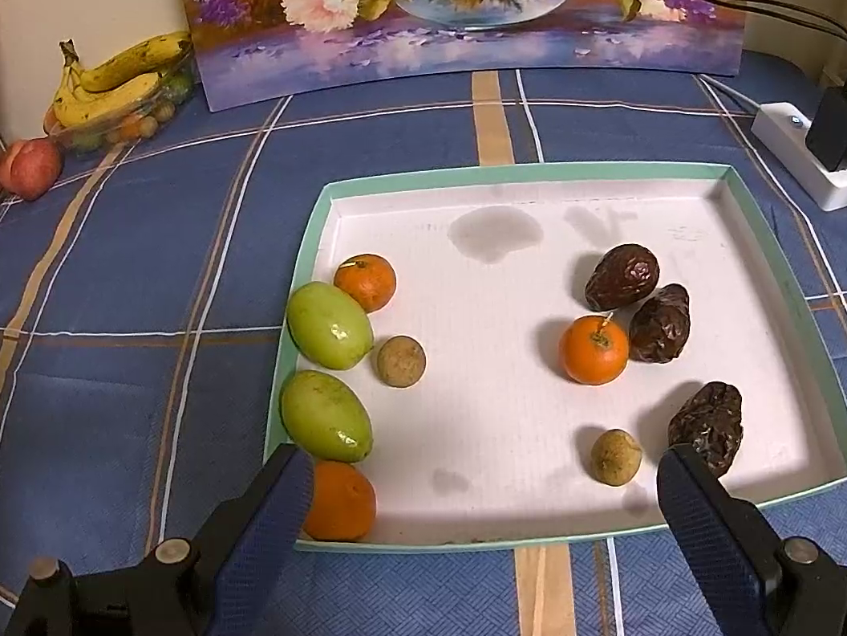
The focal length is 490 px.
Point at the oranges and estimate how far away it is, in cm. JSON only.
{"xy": [366, 283], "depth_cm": 26.5}
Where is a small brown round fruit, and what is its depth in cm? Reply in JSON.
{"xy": [401, 360], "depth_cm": 24.1}
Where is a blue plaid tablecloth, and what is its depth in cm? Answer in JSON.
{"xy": [164, 377], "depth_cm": 26.5}
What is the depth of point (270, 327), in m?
0.284
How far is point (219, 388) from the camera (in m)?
0.261
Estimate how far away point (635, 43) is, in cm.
42.8
